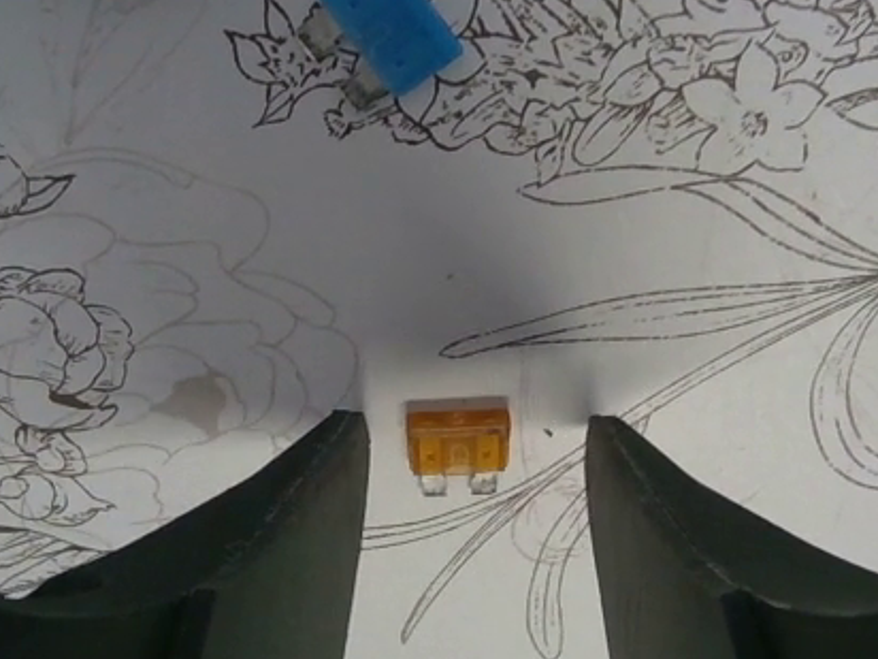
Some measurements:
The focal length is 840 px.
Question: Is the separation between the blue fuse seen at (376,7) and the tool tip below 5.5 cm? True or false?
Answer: False.

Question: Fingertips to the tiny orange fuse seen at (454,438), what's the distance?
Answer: Estimated at 0.2 in.

